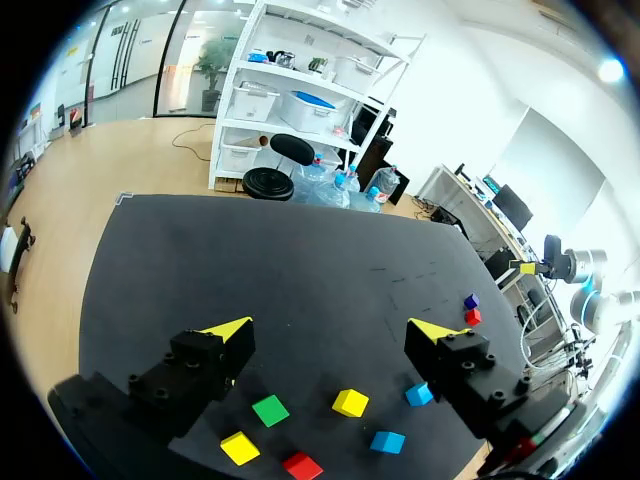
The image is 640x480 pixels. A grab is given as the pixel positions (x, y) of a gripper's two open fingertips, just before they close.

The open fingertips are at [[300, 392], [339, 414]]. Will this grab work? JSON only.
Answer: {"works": false, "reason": "finger_hits_object"}

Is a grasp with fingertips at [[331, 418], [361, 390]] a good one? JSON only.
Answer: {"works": true}

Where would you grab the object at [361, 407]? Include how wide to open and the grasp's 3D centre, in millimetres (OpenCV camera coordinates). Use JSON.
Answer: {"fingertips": [[327, 394], [365, 411]], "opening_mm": 62, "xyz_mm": [22, 208, 216]}

